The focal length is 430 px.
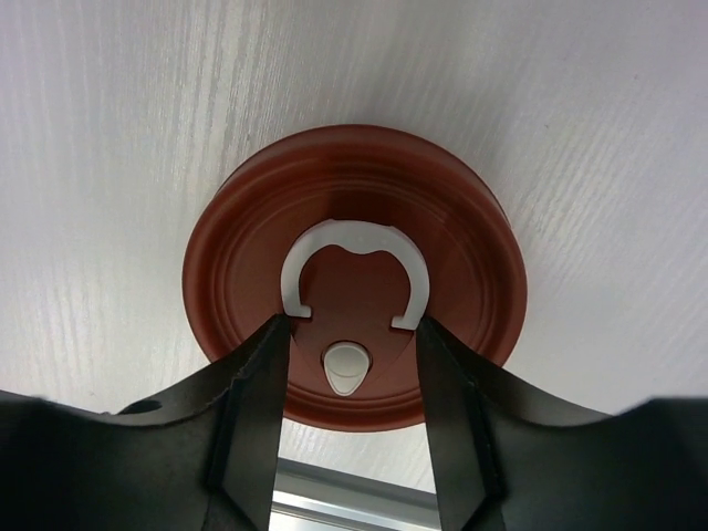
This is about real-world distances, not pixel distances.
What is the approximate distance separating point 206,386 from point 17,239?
0.123m

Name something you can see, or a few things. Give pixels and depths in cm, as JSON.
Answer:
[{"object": "lid", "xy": [354, 184], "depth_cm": 12.5}]

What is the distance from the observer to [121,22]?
12.0 cm

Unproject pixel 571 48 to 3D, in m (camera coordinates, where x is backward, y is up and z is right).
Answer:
(-0.117, 0.061, 0.058)

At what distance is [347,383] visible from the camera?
157 millimetres

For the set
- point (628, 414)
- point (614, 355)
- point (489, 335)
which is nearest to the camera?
point (628, 414)

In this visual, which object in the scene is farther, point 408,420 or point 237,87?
point 408,420

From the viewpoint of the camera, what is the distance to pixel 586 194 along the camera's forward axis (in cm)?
13.7

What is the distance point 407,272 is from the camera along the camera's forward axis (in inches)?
5.31

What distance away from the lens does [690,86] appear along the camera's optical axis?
0.120 metres

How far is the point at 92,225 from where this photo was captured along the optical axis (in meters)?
0.152

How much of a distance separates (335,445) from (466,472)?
13.1 centimetres

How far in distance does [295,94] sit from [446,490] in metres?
0.114

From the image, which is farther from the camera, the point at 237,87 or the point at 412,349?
the point at 412,349

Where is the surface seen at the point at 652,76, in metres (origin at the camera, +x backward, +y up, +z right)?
(-0.120, 0.054, 0.082)

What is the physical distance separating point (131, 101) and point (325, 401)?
0.123 m

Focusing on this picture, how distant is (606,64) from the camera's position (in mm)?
119

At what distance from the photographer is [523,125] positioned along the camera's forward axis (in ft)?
0.420
